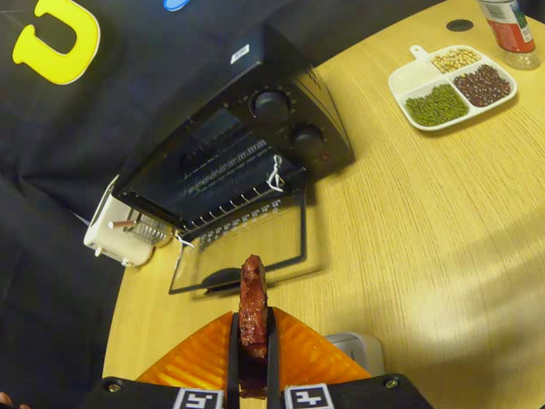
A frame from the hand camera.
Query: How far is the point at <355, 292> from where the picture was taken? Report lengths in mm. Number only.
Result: 246
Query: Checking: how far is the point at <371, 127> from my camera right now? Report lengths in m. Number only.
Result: 0.344
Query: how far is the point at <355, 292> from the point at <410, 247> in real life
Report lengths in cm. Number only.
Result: 7.0
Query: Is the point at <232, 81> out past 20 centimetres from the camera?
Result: Yes
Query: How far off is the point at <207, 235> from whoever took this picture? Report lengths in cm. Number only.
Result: 46.2
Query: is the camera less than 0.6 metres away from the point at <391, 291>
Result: Yes
